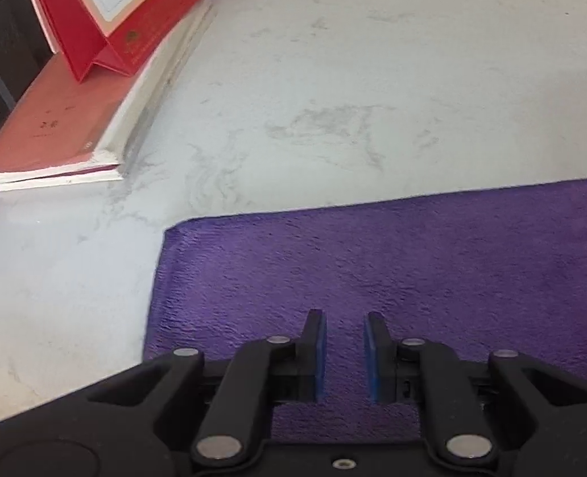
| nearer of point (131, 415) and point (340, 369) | Point (131, 415) |
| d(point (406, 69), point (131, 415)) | 30.7 cm |
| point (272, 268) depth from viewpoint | 22.4 cm |
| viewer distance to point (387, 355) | 10.9 cm |
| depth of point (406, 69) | 30.1 cm |
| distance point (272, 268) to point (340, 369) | 6.6 cm |
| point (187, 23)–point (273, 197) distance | 24.8 cm |
